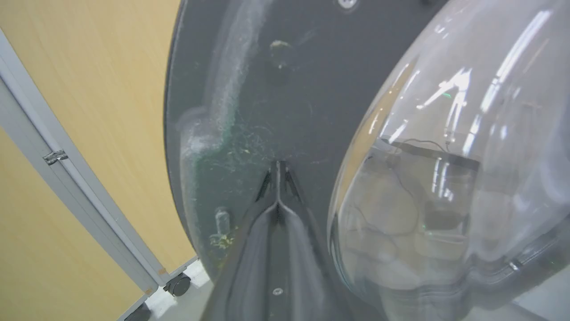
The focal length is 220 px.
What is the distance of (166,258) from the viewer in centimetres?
56.0

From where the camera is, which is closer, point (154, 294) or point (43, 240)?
point (43, 240)

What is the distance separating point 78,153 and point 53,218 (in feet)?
0.432

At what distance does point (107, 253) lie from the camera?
17.93 inches

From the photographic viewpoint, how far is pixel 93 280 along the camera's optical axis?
450 mm

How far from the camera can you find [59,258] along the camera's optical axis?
0.400m

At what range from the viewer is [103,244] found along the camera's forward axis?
0.447m

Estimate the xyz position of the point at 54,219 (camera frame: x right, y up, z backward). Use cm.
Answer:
(-43.0, -12.2, -39.2)

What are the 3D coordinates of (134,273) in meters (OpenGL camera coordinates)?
(-0.355, -0.287, -0.512)

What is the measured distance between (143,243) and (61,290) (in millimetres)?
165

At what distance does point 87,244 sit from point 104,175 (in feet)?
0.481

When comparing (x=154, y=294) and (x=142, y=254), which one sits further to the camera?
(x=154, y=294)

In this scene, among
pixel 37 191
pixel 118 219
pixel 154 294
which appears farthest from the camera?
pixel 154 294

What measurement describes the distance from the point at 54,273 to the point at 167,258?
0.730ft

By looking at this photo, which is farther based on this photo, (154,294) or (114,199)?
(154,294)

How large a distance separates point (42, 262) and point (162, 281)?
270mm

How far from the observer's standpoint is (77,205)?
1.341ft

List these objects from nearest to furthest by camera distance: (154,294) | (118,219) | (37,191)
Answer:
1. (37,191)
2. (118,219)
3. (154,294)

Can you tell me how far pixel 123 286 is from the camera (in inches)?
19.68

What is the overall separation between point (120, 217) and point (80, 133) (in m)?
0.188

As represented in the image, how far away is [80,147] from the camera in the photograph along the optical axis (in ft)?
1.301

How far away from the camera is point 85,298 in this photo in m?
0.447

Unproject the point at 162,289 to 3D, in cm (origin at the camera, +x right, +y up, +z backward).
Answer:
(-36.1, -40.5, -64.3)
